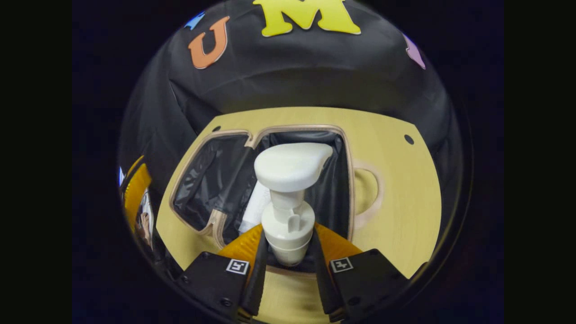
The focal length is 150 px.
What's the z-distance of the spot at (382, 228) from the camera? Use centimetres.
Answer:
25.9
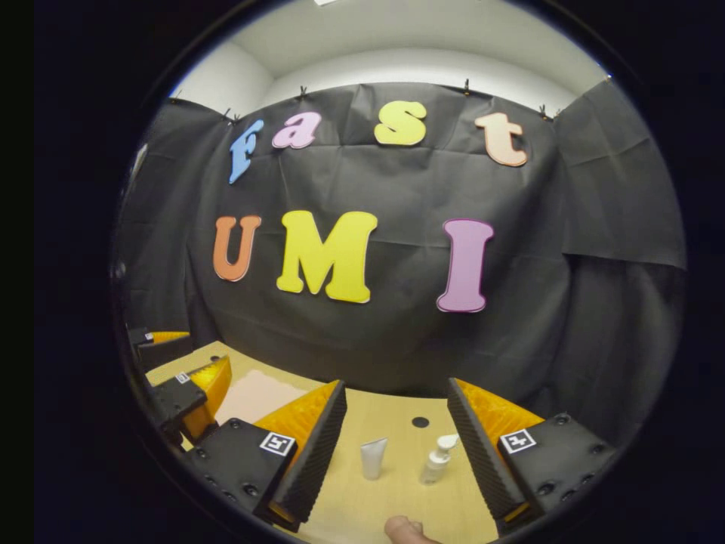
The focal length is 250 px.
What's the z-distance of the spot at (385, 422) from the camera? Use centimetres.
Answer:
62.1
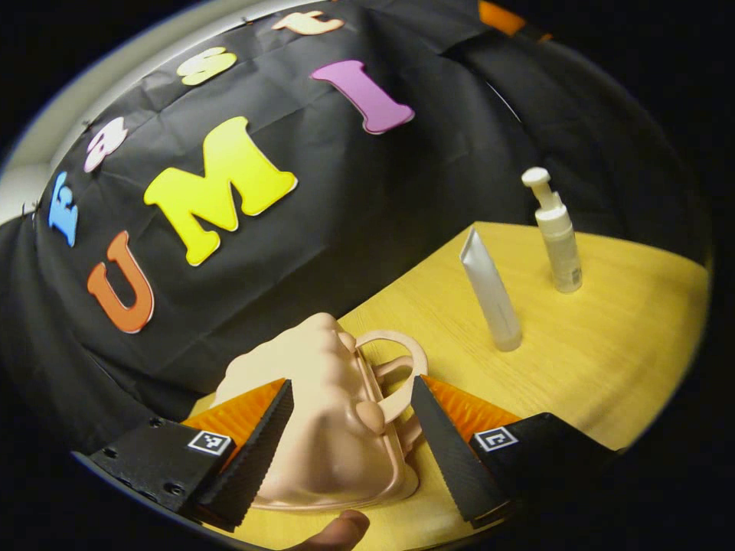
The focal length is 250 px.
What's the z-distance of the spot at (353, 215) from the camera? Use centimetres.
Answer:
53.7
